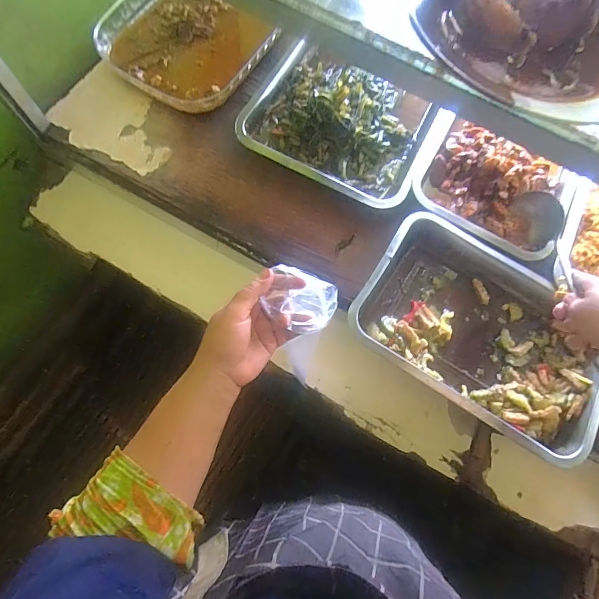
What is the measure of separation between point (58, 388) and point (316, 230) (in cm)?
69.2

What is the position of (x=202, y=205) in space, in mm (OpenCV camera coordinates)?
(-133, -129, 526)

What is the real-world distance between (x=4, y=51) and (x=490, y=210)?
25.87 inches

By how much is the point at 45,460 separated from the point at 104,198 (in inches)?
26.09

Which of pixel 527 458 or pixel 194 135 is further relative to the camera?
pixel 194 135

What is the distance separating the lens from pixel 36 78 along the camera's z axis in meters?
0.531

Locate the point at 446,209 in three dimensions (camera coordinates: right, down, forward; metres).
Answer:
(0.202, -0.123, 0.527)

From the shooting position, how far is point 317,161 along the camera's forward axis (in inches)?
21.40

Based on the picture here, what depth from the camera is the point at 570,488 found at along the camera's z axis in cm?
48.0

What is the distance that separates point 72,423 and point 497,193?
39.42 inches

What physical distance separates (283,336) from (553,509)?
0.411 metres

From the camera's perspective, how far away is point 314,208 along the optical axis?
0.530 meters

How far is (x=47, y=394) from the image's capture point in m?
0.816

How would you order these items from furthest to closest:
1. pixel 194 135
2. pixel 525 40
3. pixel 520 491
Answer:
pixel 194 135
pixel 520 491
pixel 525 40

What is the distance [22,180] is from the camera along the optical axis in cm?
60.5

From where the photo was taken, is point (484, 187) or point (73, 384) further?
point (73, 384)

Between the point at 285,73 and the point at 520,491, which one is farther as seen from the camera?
the point at 285,73

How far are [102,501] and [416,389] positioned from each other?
38.3 centimetres

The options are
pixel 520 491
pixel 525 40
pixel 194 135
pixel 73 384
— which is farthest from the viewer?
pixel 73 384

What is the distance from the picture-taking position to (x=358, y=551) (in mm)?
296

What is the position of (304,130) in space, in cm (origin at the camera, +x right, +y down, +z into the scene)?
(0.7, -23.9, 54.2)

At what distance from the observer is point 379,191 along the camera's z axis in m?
0.537

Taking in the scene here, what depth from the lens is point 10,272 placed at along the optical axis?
0.690 metres
